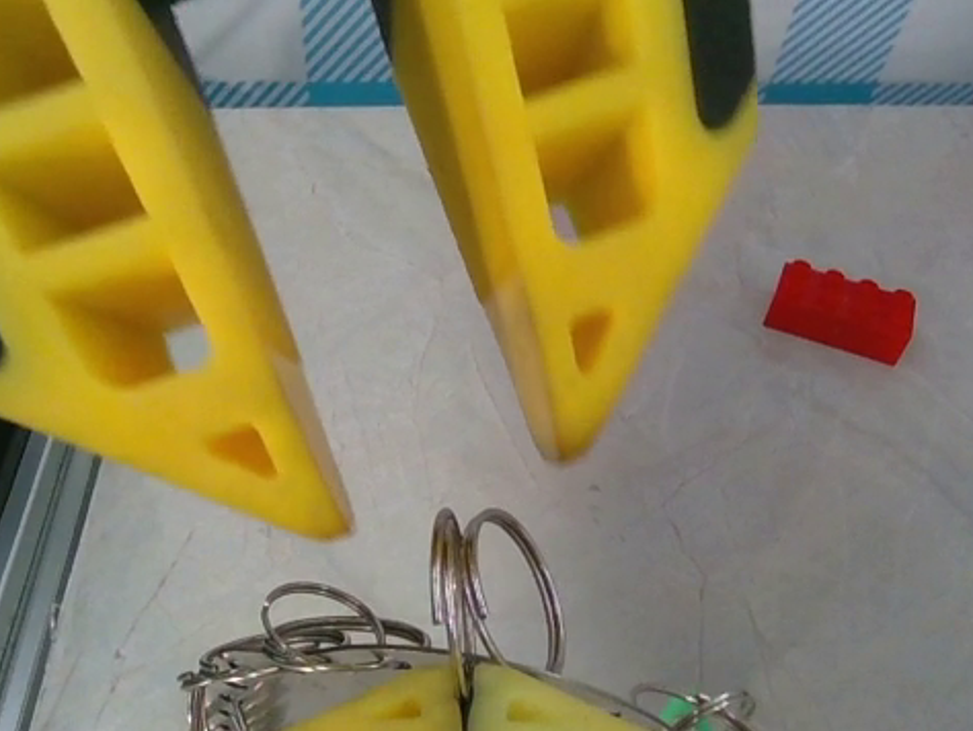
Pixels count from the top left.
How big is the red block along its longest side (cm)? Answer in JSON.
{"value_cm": 6.4}
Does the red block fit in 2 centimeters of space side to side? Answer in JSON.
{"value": false}
